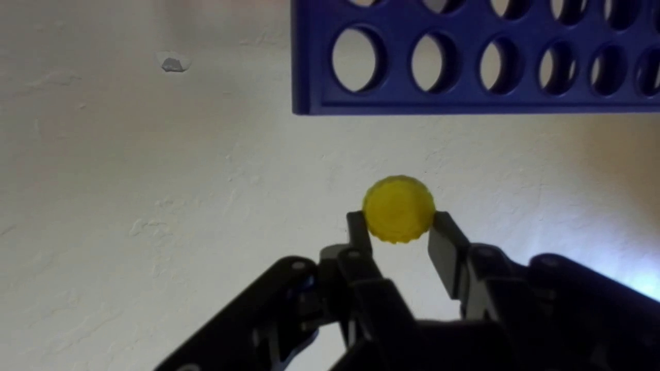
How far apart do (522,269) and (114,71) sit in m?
0.25

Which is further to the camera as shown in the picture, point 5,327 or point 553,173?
point 553,173

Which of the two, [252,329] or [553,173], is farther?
[553,173]

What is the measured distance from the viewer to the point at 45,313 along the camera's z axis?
24.9cm

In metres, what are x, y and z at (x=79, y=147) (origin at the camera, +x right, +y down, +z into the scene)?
(-0.158, -0.025, 0.236)

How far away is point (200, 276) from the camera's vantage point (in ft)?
0.97

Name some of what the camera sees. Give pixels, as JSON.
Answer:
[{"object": "yellow ring", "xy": [398, 202]}]

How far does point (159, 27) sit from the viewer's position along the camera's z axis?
24.3 cm

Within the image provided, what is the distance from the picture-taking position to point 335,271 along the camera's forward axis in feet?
0.41

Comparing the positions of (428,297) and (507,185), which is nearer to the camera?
(428,297)

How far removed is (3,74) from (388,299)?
246 mm

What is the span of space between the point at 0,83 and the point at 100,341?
0.18 meters

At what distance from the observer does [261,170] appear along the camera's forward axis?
30.2cm

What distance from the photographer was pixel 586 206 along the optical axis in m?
0.60

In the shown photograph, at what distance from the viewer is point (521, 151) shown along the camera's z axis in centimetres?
47.8

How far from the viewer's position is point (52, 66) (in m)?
0.22

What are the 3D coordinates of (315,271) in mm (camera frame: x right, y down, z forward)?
(-5, 26, 118)

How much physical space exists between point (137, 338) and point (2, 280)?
0.09 metres
